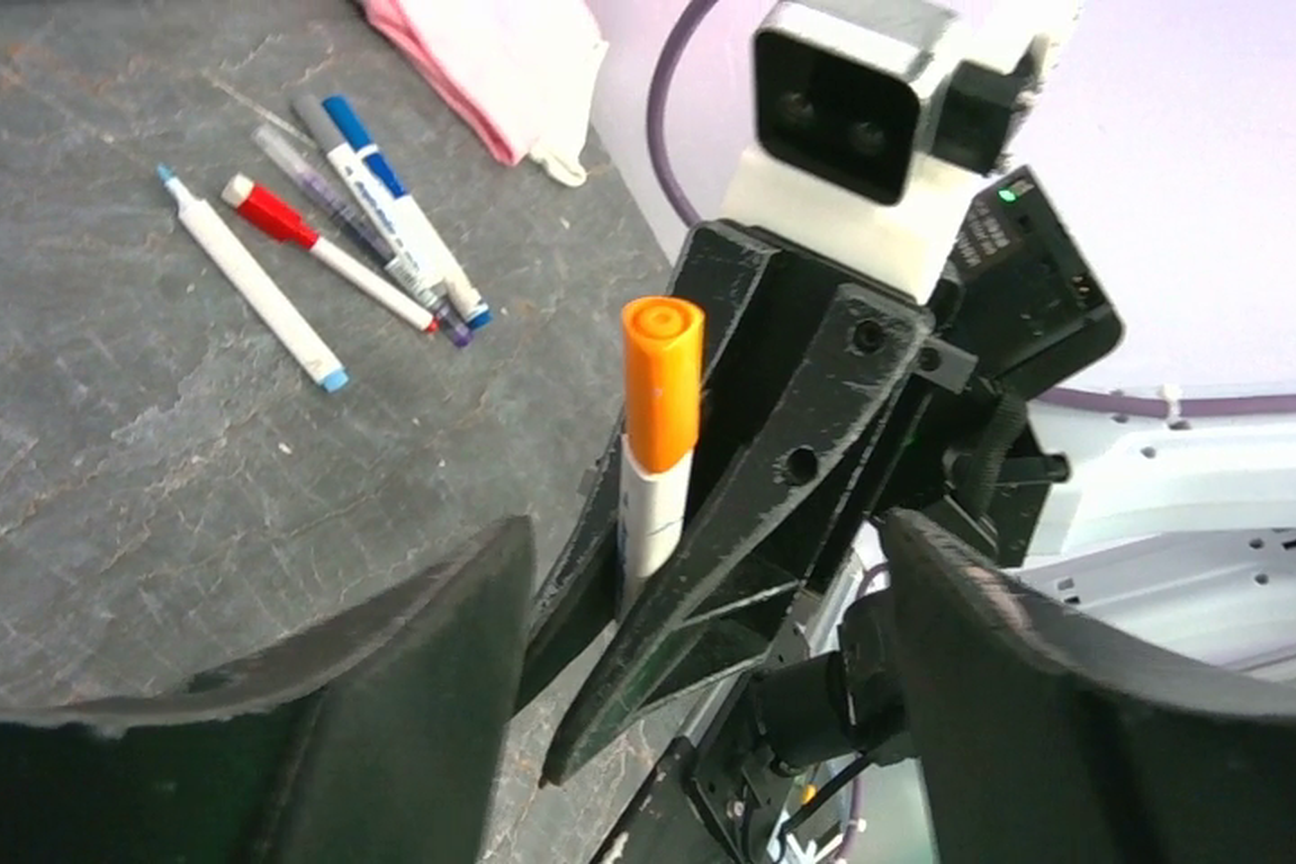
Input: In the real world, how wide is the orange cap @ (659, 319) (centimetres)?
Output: 1.2 cm
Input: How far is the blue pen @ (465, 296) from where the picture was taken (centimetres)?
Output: 43.5 cm
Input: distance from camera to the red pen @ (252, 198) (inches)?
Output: 13.4 in
